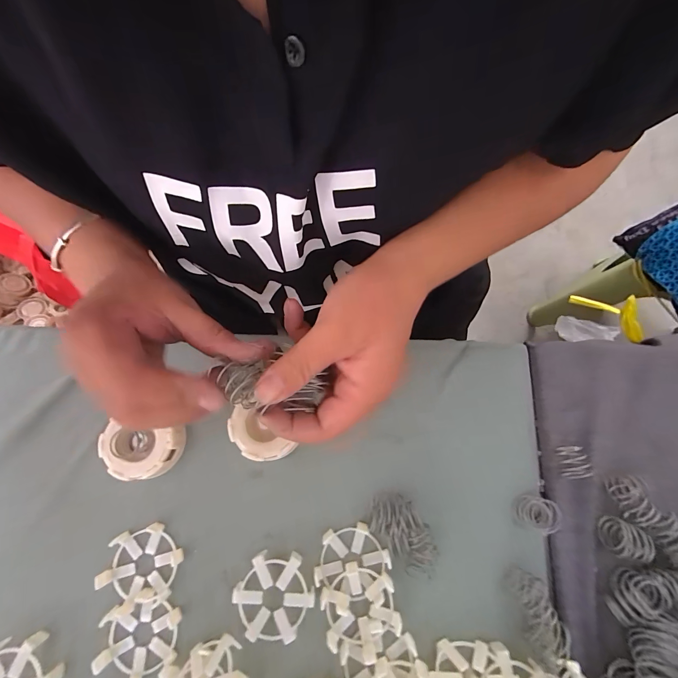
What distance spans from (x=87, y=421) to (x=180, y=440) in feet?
0.28

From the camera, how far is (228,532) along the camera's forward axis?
265 millimetres

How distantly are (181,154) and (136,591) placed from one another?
31.9 cm

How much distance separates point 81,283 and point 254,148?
0.17m

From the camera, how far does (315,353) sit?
0.618ft

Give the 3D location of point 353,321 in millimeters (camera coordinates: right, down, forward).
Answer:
(8, -10, 183)

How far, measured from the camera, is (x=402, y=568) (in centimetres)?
25.1

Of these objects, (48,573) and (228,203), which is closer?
(228,203)

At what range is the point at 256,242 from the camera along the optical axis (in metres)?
0.22

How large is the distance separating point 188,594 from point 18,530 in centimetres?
15.7

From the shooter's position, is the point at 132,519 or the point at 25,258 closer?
the point at 132,519

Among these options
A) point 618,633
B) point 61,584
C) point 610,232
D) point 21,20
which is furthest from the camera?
point 610,232

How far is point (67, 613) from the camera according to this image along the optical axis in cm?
25.1

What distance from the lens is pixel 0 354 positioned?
301 mm

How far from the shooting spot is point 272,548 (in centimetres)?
26.3

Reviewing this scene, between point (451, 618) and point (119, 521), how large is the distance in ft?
0.91

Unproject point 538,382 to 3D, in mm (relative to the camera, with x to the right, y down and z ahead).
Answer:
(180, 39, 291)

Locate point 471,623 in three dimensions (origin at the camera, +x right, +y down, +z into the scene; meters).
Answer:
(0.101, 0.217, 0.245)

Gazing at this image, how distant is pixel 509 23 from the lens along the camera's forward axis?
0.15m

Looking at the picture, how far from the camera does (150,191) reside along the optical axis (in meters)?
0.20

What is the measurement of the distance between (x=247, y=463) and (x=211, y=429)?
0.04m

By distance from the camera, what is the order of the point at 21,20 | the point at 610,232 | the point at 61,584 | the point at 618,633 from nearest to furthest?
1. the point at 21,20
2. the point at 618,633
3. the point at 61,584
4. the point at 610,232
